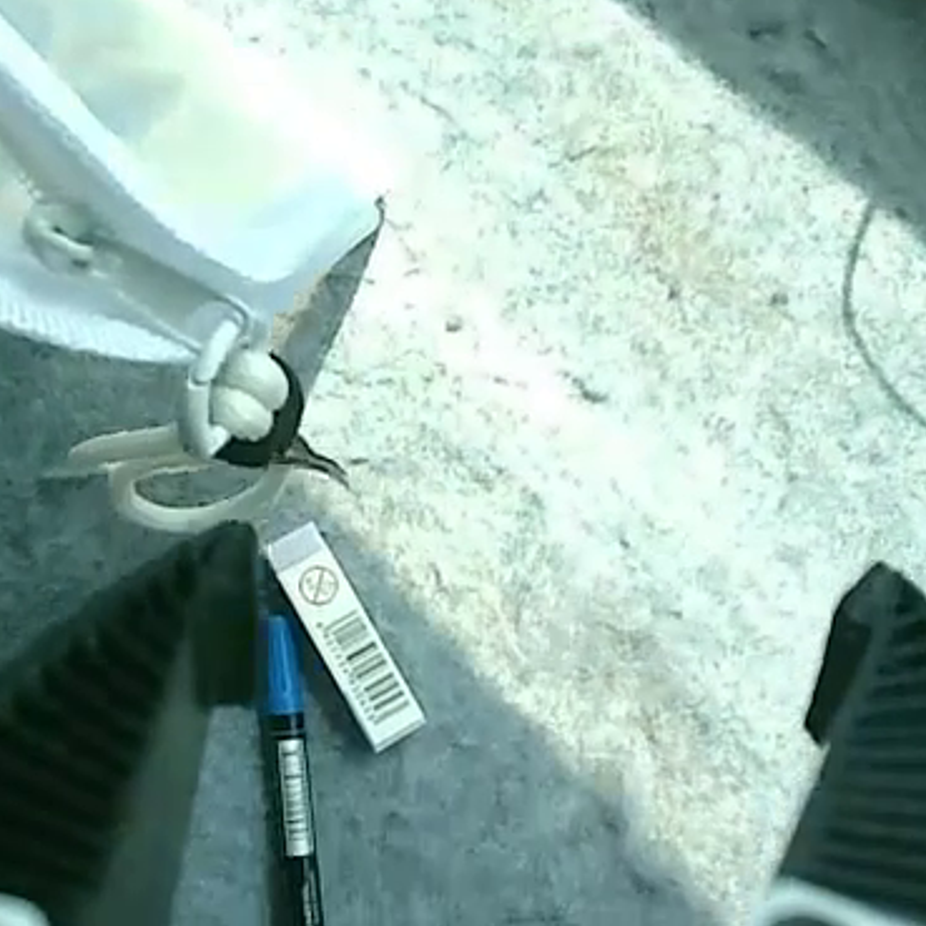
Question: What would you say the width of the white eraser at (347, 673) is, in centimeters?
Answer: ~1.5cm

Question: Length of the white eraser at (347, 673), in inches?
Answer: ~2.3in

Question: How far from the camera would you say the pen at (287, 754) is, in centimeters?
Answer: ~28.7cm

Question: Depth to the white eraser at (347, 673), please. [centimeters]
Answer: ~28.6cm

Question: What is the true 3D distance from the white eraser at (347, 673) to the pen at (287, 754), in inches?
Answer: ~1.0in

